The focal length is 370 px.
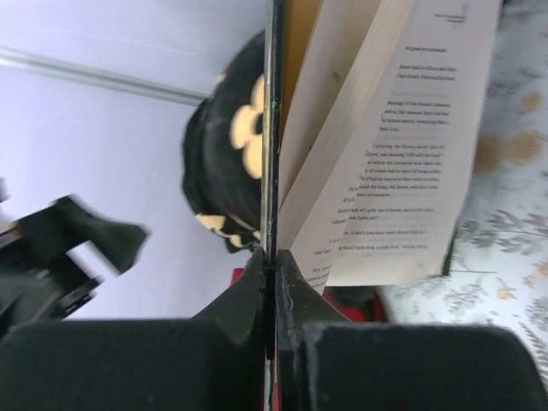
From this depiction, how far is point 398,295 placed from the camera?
0.426m

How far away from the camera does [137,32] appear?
602mm

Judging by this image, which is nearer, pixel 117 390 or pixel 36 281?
pixel 117 390

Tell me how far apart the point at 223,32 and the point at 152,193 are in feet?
1.398

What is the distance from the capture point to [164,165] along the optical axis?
0.869 meters

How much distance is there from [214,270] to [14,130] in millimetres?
524

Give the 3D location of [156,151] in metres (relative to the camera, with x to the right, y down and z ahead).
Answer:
(-0.274, -0.124, 0.863)

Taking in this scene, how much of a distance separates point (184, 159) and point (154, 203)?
21.6 centimetres

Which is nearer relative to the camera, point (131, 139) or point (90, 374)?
point (90, 374)

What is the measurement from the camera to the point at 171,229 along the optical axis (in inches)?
34.59

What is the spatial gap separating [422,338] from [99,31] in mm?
722

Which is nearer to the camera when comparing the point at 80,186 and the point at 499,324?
the point at 499,324

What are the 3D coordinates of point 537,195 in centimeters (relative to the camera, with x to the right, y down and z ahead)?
(20.9, -0.8, 29.1)

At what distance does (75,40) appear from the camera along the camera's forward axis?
661 mm

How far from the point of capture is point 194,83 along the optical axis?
81.6 centimetres

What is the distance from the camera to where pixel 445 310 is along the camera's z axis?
36.1 cm

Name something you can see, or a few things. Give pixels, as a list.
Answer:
- pages (388, 155)

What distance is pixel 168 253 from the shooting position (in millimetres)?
876
